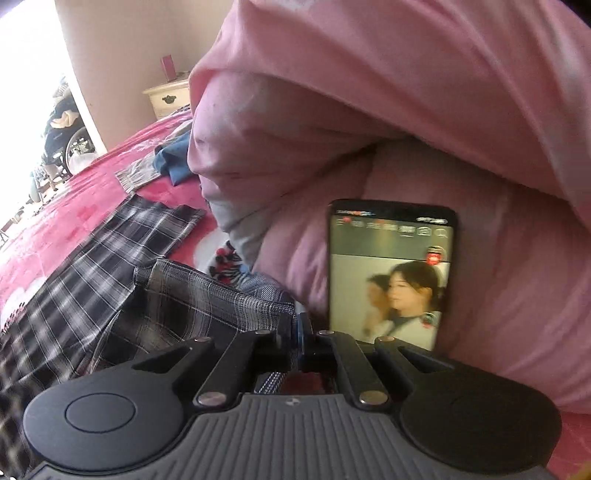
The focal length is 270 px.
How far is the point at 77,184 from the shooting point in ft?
1.87

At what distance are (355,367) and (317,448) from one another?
0.04m

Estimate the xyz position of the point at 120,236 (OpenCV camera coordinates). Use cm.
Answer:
(-26.5, -2.4, 35.8)

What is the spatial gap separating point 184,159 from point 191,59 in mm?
1434

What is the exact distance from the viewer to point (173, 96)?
44.57 inches

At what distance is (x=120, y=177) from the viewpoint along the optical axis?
1.716 ft

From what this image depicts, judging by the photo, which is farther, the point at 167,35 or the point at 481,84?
the point at 167,35

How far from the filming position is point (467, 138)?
95 mm

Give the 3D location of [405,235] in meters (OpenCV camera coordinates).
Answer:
(0.055, -0.008, 0.130)

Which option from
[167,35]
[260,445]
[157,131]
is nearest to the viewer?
[260,445]

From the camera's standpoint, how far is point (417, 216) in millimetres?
124

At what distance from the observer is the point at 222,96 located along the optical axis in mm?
141

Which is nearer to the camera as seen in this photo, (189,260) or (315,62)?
(315,62)

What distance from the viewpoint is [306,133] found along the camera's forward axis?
0.14 m

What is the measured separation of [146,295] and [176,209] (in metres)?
0.16

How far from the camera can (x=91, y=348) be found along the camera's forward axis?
0.744 feet

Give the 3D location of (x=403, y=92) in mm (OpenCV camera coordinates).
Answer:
(45, -66, 93)

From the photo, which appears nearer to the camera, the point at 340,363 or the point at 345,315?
the point at 340,363

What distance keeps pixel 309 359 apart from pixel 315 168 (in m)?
0.13

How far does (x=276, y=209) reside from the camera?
0.20m

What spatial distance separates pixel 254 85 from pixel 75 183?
75.4cm

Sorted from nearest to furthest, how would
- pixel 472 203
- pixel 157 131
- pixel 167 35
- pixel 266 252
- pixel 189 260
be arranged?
pixel 472 203 → pixel 266 252 → pixel 189 260 → pixel 157 131 → pixel 167 35

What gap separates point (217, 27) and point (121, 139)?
2.872 feet
